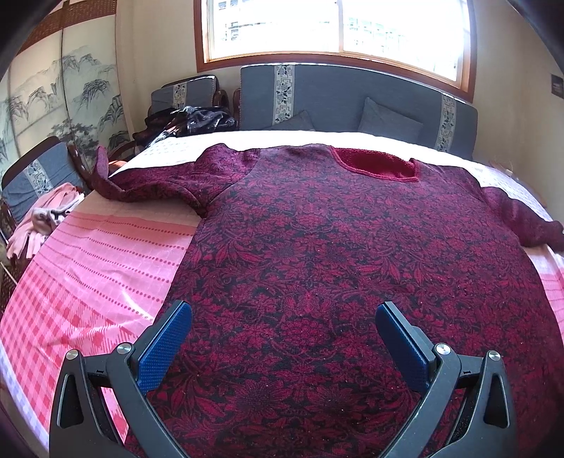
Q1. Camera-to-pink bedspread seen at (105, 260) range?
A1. 7 inches.

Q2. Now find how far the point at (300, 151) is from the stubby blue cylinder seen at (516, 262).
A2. This photo doesn't show any stubby blue cylinder.

